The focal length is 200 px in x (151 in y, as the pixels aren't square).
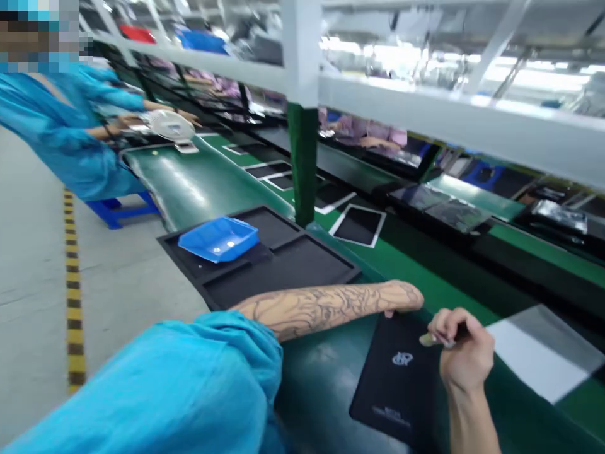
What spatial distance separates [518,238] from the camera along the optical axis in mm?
555

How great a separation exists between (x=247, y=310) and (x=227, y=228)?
42.7 cm

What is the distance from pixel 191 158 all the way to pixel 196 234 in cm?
75.3

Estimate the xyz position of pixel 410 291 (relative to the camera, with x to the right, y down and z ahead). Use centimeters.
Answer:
(18.3, 14.5, 30.1)

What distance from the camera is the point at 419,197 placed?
28.88 inches

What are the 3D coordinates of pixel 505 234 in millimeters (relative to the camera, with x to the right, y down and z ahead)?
(740, 38, 574)

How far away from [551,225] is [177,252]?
123.7cm

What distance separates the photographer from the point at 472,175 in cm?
205.5

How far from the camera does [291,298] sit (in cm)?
24.2

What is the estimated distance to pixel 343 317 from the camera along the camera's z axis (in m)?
0.249

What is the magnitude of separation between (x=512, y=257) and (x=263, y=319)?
776mm

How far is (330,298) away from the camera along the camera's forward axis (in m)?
0.248

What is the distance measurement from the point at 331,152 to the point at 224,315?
1331 mm

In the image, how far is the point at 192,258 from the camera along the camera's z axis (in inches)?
22.26

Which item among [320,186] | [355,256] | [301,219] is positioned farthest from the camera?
[320,186]

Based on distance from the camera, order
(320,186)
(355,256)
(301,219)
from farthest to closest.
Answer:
(320,186) > (301,219) > (355,256)

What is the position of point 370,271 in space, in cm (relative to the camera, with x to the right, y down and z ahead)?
(17.5, 15.1, 47.7)

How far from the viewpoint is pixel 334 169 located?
4.315 ft

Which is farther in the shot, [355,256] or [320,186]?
[320,186]

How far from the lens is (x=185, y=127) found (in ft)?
3.510

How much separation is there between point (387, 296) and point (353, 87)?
41.1 centimetres
